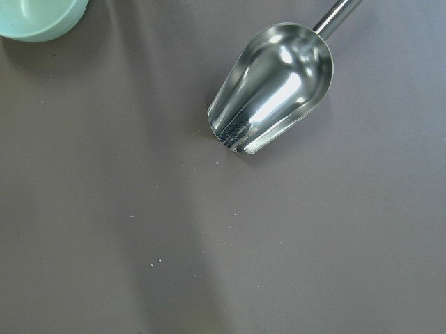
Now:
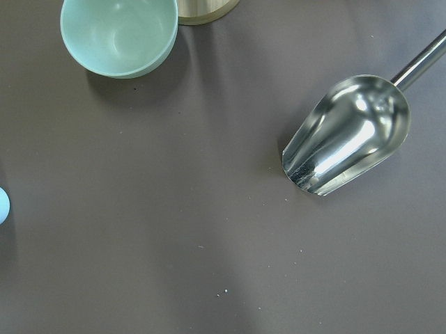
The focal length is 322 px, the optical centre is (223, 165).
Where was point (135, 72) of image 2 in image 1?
[42, 31]
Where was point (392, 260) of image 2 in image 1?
[328, 218]
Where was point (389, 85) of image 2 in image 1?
[312, 34]
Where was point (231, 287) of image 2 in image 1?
[165, 255]
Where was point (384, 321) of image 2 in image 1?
[322, 281]
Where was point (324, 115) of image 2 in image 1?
[248, 68]
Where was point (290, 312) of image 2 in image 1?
[226, 278]
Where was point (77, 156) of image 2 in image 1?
out of view
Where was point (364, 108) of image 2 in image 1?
[289, 60]
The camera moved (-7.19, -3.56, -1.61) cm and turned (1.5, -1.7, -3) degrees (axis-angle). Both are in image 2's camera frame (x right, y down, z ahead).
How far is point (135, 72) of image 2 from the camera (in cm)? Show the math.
Same point in image 1: (42, 31)
Lens distortion: small
Without the rotation = (42, 31) rotated by (-1.5, 1.7, 3) degrees = (63, 34)
Parallax in x = 63 - 135 = -72 px
Pixels from centre = 63 - 223 = -160 px
Depth = (focal length * move right - pixels from centre * move ahead) / parallax = (322 * (-7.19) - (-160) * (-1.61)) / (-72) = (-2315.18 - 257.6) / (-72) = -2572.78 / (-72) = 35.7 cm
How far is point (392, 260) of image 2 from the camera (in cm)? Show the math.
Same point in image 1: (328, 218)
Lens distortion: small
Without the rotation = (328, 218) rotated by (-1.5, 1.7, 3) degrees = (336, 233)
Parallax in x = 336 - 392 = -56 px
Pixels from centre = 336 - 223 = 113 px
Depth = (focal length * move right - pixels from centre * move ahead) / parallax = (322 * (-7.19) - 113 * (-1.61)) / (-56) = (-2315.18 - (-181.93)) / (-56) = -2133.25 / (-56) = 38.1 cm
